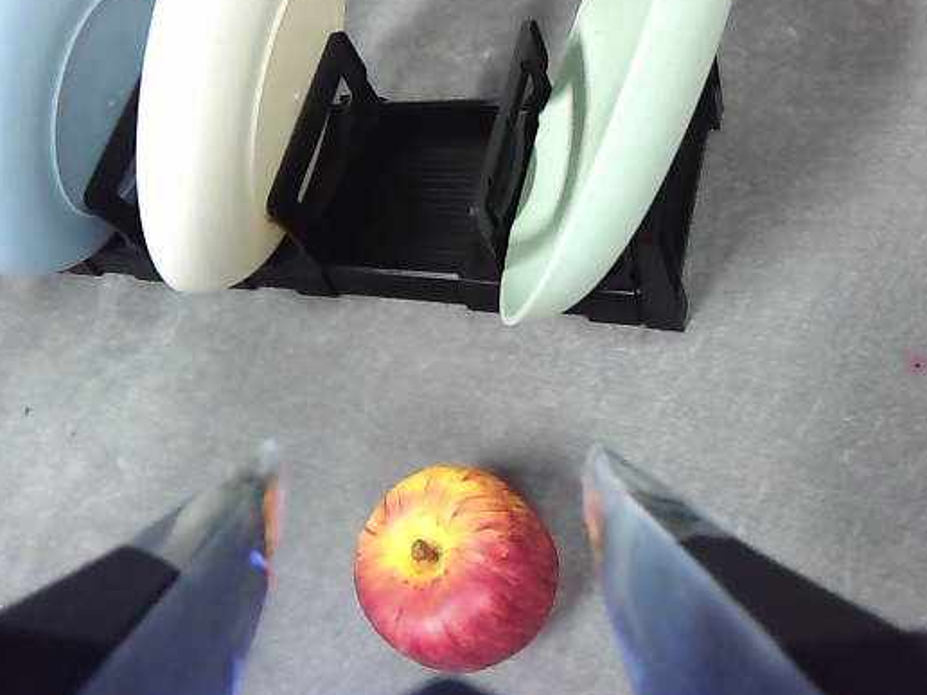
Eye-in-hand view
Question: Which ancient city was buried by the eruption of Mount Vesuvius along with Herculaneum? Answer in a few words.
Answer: Pompeii

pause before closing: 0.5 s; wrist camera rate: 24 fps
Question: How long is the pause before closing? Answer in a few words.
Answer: 0.5 s

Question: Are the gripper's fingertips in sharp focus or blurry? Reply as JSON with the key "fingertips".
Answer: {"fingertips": "blurry"}

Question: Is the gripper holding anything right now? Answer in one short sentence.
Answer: No, its jaws are open and not gripping anything.

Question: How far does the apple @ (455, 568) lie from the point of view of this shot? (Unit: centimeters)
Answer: 27.4

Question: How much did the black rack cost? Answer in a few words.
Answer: Can't tell from the photo.

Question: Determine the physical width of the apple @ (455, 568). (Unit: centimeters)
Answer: 7.2

